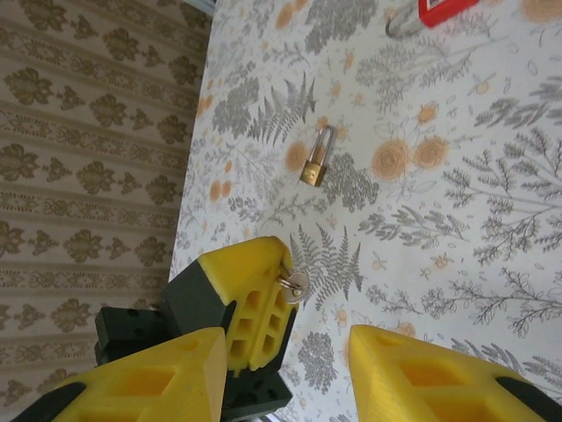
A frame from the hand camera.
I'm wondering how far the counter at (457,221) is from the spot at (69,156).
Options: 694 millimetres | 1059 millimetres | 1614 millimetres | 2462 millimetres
694 millimetres
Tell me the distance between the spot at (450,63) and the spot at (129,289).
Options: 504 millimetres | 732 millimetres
732 millimetres
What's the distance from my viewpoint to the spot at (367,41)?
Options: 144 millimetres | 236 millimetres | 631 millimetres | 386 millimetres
386 millimetres
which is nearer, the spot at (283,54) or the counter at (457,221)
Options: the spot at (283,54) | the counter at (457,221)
the counter at (457,221)
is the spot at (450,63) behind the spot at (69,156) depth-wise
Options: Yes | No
No
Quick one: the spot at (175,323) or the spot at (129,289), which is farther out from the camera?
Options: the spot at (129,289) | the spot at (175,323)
the spot at (129,289)
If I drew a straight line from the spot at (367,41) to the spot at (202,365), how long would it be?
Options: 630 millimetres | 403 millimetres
403 millimetres
